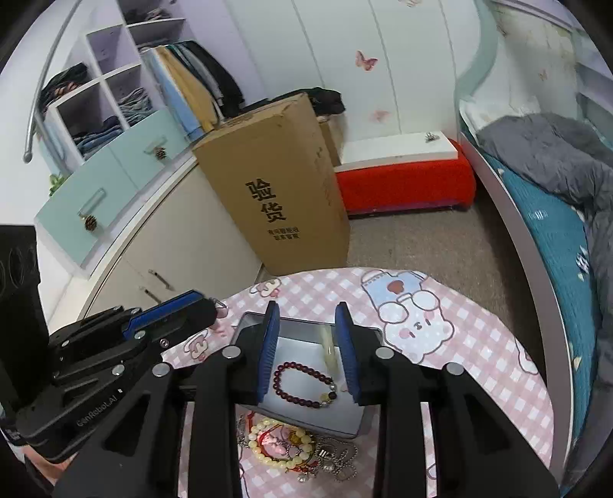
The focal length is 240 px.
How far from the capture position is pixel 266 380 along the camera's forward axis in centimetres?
7.8

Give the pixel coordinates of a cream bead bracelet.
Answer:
[280, 446]

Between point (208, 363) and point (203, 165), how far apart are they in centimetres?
94.8

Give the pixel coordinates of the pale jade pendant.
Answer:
(330, 347)

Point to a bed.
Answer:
[556, 215]

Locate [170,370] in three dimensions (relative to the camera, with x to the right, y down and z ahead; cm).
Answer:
(-4.7, 4.2, 6.4)

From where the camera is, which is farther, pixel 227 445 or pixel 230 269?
pixel 230 269

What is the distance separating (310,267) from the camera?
1.22 m

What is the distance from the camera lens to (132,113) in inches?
26.14

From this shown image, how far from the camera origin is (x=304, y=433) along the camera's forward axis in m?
0.18

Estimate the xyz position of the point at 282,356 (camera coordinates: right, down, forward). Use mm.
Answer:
(-28, 124, 254)

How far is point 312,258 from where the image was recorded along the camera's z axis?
116.5 cm

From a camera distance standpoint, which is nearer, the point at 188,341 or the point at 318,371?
the point at 318,371

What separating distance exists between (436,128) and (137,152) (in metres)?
1.55

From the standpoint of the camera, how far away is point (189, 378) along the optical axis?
6.7 cm

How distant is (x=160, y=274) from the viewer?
705mm

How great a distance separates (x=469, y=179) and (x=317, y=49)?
3.539 feet

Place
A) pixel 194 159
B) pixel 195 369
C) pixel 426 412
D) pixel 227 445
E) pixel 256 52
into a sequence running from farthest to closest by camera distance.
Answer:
pixel 256 52 > pixel 194 159 > pixel 426 412 > pixel 195 369 > pixel 227 445

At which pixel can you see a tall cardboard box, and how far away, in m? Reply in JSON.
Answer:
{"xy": [276, 184], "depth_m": 0.875}

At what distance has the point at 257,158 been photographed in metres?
0.79

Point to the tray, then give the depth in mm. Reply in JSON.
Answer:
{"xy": [303, 337], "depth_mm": 246}

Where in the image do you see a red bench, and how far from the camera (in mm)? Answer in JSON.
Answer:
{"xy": [406, 184], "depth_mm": 1114}

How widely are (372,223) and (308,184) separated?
634 mm
